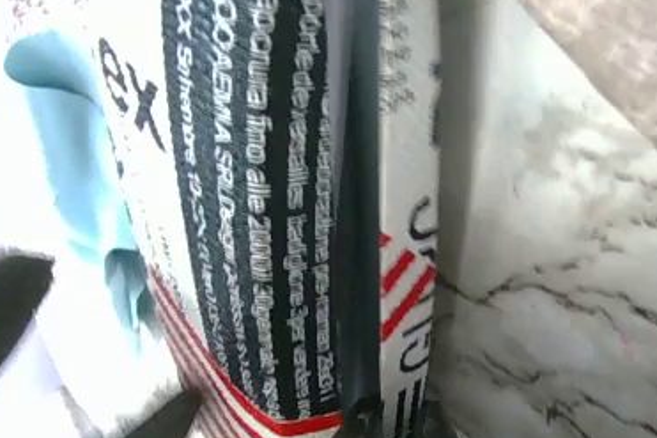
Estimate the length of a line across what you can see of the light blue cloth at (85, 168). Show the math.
Physical size ≈ 11.9 cm
Opposite edges: (37, 35), (142, 325)
Size in pixels = √((142 − 37)² + (325 − 35)²) = 308 px
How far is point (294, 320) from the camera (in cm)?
13.9
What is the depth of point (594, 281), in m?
0.10
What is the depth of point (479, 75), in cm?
10.5
